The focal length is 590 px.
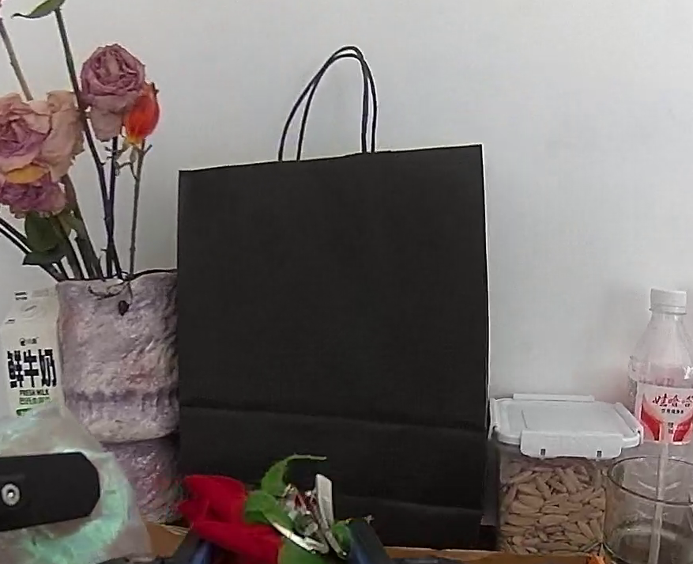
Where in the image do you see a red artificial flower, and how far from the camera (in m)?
[257,551], 0.111 m

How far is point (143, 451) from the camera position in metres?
0.498

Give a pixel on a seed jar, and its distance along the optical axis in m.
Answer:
(557, 472), 0.399 m

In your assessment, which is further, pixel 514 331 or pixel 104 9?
pixel 104 9

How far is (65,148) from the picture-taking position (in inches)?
16.13

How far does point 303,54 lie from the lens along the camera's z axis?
54.5 centimetres

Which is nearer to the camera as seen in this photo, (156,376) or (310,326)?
(310,326)

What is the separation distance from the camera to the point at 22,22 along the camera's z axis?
24.52 inches

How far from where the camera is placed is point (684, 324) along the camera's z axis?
17.47 inches

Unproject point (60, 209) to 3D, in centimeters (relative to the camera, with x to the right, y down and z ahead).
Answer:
(-22.8, -6.7, 43.5)

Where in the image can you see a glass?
(660, 528)

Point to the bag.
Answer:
(91, 520)

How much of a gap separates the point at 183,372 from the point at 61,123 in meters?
0.228

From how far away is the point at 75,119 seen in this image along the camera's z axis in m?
0.410

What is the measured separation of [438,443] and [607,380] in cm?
19.0

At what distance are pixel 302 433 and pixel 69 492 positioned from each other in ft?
1.141

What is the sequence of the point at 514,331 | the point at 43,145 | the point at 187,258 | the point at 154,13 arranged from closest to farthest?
the point at 43,145, the point at 187,258, the point at 514,331, the point at 154,13

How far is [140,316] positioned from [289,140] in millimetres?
216

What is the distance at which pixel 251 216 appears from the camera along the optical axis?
1.513 ft

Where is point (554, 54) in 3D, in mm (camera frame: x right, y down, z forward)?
(192, -214, 491)

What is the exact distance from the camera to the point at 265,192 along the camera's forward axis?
459 mm
